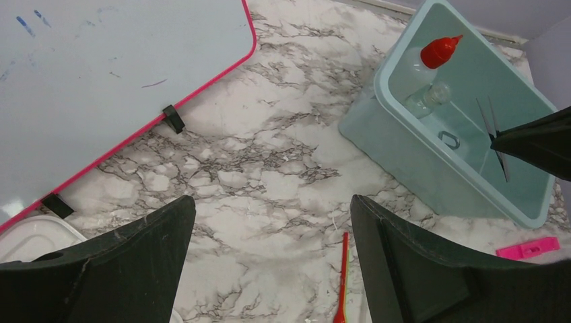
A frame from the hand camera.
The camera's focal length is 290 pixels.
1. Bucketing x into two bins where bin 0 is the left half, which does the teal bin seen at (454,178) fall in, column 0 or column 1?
column 1
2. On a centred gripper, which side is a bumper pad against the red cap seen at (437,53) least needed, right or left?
left
